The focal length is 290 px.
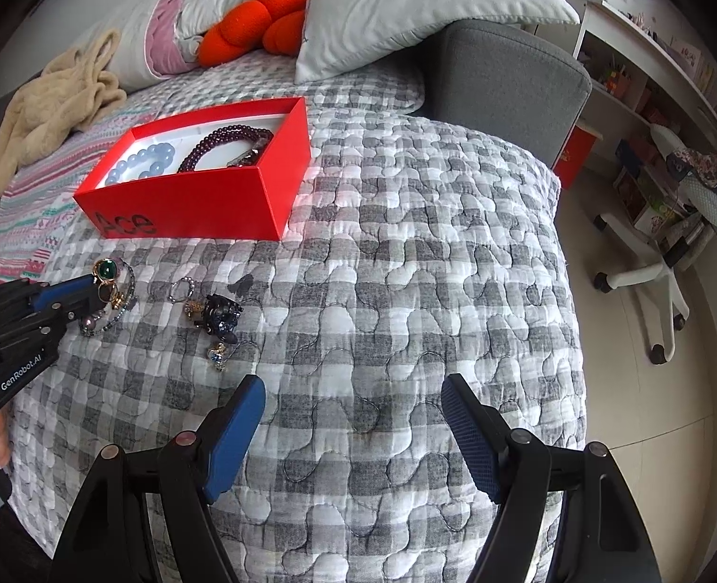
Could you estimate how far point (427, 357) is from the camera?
0.467ft

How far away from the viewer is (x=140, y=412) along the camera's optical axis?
117 mm

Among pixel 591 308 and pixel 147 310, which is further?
pixel 591 308

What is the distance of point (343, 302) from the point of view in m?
0.156

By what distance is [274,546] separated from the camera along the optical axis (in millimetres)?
88

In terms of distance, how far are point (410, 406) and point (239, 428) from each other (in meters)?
0.079

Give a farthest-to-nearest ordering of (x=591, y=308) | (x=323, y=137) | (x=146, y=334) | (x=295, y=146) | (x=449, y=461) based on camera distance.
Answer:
(x=591, y=308) → (x=323, y=137) → (x=295, y=146) → (x=146, y=334) → (x=449, y=461)

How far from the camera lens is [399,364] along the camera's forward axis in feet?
0.459

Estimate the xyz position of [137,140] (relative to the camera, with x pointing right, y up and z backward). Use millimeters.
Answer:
(-211, 148, -189)

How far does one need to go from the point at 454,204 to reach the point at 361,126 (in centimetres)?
13.4

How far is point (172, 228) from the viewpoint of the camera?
6.79 inches

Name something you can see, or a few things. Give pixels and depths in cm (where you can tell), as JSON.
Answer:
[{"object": "jewelry", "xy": [218, 310], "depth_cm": 13.2}, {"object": "beige garment", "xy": [56, 102]}, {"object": "grey armrest", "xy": [505, 79], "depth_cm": 23.5}]

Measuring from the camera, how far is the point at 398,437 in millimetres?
120

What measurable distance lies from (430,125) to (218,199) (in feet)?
0.757

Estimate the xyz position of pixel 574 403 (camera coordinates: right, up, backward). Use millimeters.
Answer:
(132, -67, -131)

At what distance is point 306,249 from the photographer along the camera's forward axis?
0.565 feet

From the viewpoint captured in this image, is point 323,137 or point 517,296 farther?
point 323,137

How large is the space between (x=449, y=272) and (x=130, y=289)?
21.6cm
